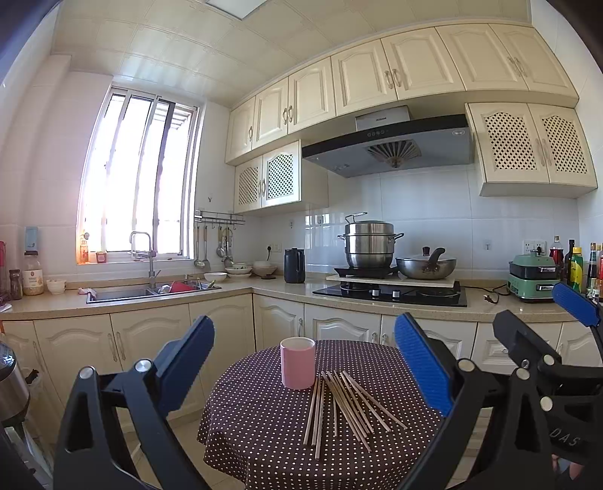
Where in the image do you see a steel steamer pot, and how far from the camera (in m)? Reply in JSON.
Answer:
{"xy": [369, 245], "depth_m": 1.176}

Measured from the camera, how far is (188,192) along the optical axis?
1.707m

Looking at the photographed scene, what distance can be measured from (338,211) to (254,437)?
1584 millimetres

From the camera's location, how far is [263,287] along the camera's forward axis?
1445 millimetres

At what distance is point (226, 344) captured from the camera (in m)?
1.259

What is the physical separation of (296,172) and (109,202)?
4.593ft

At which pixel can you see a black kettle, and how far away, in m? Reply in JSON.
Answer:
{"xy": [294, 265], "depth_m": 1.569}

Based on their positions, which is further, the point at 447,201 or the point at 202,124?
the point at 202,124

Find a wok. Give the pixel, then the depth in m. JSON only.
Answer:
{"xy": [426, 264], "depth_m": 0.929}

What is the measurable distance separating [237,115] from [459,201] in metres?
1.928

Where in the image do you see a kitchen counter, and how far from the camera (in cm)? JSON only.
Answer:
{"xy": [279, 290], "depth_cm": 131.1}

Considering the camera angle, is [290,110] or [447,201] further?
[290,110]

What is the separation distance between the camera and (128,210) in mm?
1343

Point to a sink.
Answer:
(151, 290)

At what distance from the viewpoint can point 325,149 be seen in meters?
1.162

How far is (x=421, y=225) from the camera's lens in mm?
1335

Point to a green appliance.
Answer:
(531, 277)

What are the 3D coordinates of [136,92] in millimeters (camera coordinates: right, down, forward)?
(-1392, -1332, 1198)

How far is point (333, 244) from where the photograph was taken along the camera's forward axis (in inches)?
69.59

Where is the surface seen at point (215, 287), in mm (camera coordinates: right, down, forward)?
(-550, 215, 1374)

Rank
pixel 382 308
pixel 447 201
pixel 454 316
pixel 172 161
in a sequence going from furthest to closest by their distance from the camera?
1. pixel 172 161
2. pixel 447 201
3. pixel 382 308
4. pixel 454 316

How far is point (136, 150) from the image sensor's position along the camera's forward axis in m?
1.336

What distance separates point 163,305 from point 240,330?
0.529 meters
